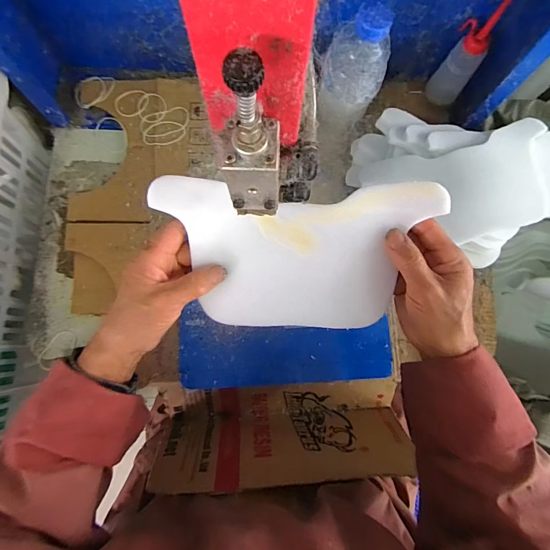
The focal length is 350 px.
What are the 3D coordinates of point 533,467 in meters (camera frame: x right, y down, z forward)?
(0.220, 0.164, 0.298)

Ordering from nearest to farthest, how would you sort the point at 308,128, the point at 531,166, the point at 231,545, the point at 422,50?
the point at 308,128, the point at 231,545, the point at 531,166, the point at 422,50

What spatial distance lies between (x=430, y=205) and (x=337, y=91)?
0.259 metres

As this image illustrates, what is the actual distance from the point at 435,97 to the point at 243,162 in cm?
50.2

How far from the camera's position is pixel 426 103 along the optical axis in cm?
57.5

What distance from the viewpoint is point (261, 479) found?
42.3 centimetres

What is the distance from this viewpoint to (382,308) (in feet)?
1.112

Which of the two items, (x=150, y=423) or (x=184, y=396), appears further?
(x=150, y=423)

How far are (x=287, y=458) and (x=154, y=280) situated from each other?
300 mm

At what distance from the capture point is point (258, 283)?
0.338m

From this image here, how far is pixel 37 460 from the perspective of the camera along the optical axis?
0.287m

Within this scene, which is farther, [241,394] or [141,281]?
[241,394]

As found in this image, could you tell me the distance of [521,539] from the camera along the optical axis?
11.11 inches

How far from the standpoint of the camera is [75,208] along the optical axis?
1.738ft

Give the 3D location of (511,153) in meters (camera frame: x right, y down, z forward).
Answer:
(0.318, -0.164, 0.470)

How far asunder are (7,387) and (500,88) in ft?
2.656

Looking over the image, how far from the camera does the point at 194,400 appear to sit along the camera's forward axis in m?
0.529

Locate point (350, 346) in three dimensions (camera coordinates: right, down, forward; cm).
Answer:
(10.7, 10.1, 49.6)

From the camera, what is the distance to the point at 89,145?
1.857 feet

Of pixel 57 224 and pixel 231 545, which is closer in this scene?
pixel 231 545

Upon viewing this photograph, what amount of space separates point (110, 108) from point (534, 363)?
38.87 inches

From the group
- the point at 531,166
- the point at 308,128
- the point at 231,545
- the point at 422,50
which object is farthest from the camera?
the point at 422,50

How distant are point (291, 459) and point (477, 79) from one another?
23.85 inches
